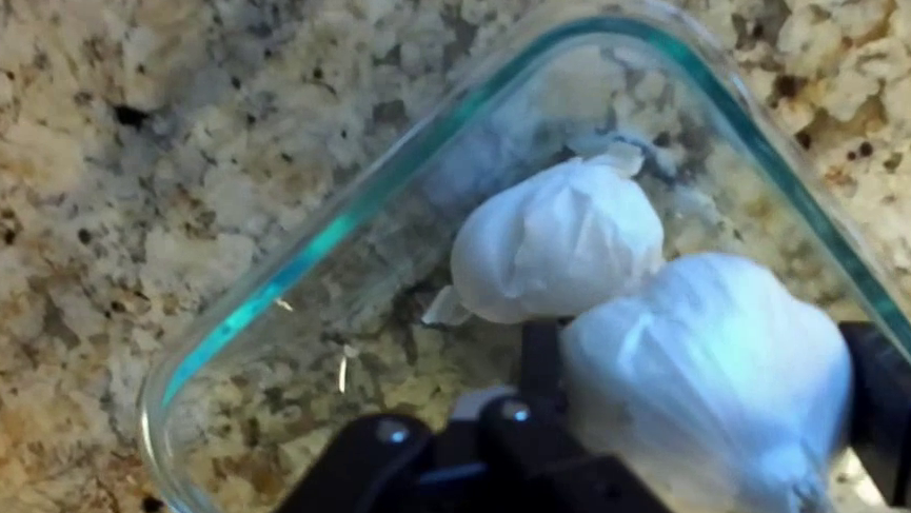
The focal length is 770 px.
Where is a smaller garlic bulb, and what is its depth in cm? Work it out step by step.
Location: (556, 239)
Edge pixels: (452, 282), (653, 207)
Apparent size = √((653 − 452)² + (282 − 207)²) = 215 px
Real size ≈ 5.5 cm
Distance = focal length × real size ÷ apparent size = 770 × 5.5 ÷ 215 = 19.7 cm
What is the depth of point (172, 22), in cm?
22.2
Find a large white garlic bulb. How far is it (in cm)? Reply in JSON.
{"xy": [724, 368], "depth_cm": 13.4}
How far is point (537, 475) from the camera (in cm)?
10.0
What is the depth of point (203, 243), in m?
0.237
